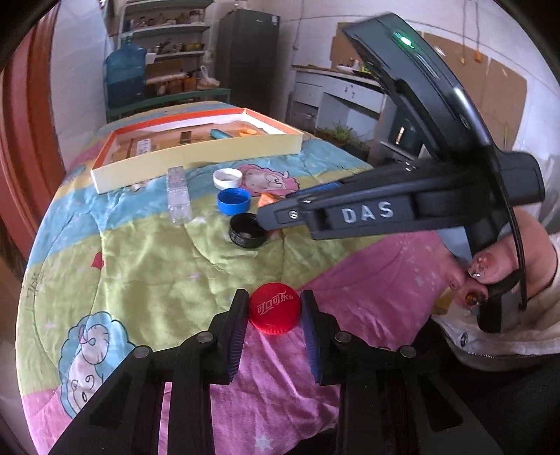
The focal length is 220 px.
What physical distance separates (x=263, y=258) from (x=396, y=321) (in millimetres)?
105

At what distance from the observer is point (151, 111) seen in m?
0.607

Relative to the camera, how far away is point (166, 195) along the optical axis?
0.201 metres

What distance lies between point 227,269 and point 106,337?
3.79 inches

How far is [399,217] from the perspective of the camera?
7.0 centimetres

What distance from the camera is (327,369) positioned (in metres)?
0.064

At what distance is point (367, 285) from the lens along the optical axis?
0.146 m

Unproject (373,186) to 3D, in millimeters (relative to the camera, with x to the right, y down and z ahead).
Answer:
(36, -20, 73)

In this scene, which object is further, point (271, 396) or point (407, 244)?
point (407, 244)

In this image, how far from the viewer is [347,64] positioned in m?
1.391

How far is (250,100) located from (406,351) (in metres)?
2.650

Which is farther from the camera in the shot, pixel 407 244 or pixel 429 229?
pixel 407 244

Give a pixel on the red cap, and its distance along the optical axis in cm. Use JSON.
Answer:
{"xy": [274, 313], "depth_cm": 11.0}

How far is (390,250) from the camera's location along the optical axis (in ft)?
0.580

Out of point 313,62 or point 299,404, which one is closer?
point 299,404

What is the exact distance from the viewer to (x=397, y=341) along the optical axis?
4.40 inches

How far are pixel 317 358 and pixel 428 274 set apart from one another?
15.1 centimetres

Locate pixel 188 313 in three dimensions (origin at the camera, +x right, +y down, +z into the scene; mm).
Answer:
(-52, 44, 117)
